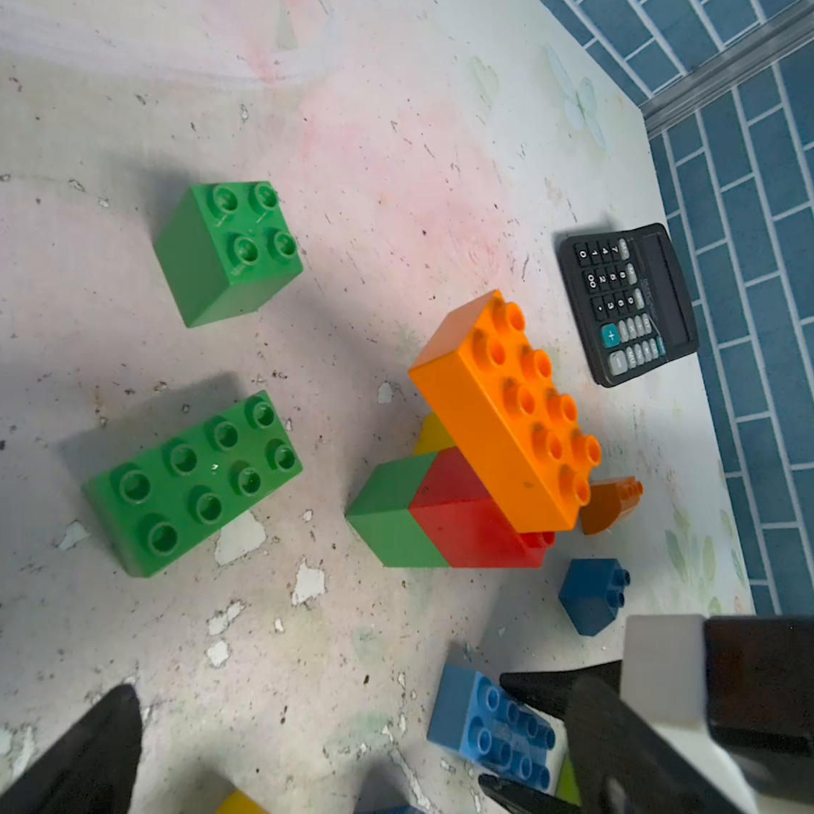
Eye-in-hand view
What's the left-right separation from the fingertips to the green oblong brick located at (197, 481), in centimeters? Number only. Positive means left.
+4.9

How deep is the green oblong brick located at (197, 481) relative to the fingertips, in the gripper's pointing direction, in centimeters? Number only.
6.4

